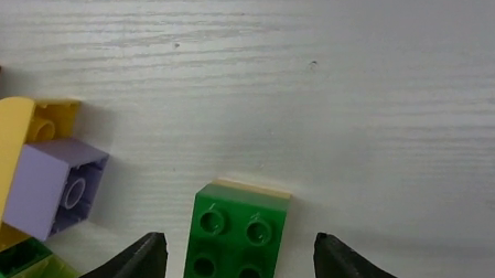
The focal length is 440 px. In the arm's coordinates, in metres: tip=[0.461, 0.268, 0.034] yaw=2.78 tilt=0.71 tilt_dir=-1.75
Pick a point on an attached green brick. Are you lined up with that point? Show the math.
Attached green brick: pixel (236, 222)
Where the gripper would land if lowered vertically: (238, 243)
Gap right in the image ≈ -0.001 m
Gap up in the image ≈ 0.008 m
Image right, in the arm's axes = (cos(yaw), sin(yaw)) = (cos(2.78), sin(2.78)) = (-0.935, 0.354)
Image up, in the arm's axes = (-sin(yaw), cos(yaw)) = (-0.354, -0.935)
Move = gap right · image right + gap up · image up = -0.001 · (-0.935, 0.354) + 0.008 · (-0.354, -0.935) = (-0.002, -0.008) m
New position = tip + move = (0.461, 0.268) + (-0.002, -0.008) = (0.459, 0.260) m
Length of the move = √((-0.002)² + (-0.008)²) = 0.008 m
Lined up (within 0.02 m)? 0.008 < 0.02, so yes
